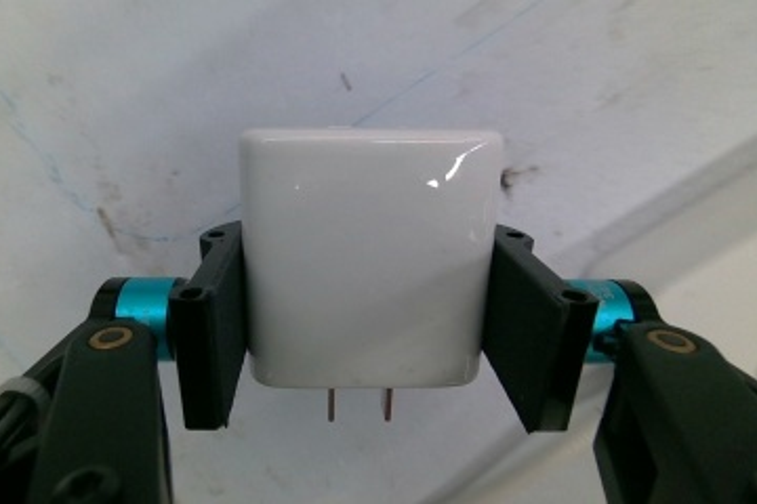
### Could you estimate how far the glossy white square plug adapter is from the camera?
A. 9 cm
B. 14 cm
A.

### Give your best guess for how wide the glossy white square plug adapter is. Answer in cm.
5 cm

